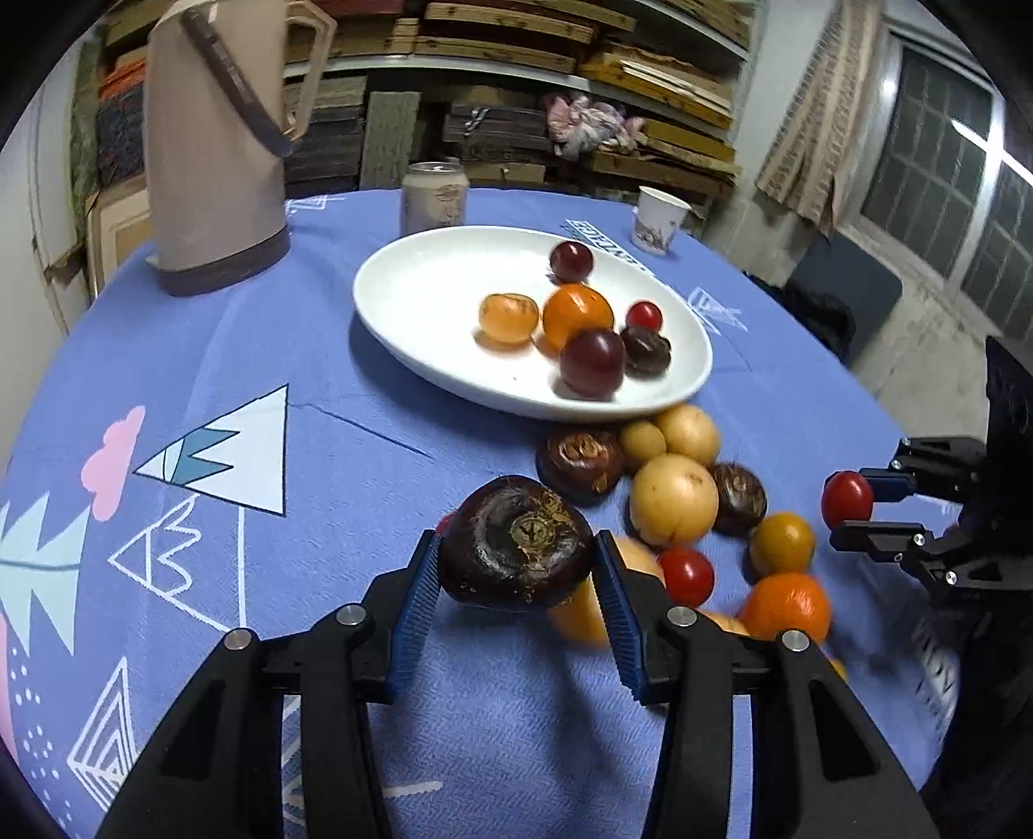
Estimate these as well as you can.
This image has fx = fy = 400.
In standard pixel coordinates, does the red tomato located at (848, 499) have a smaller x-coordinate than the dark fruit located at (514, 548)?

no

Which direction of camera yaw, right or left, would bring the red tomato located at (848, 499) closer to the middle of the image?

right

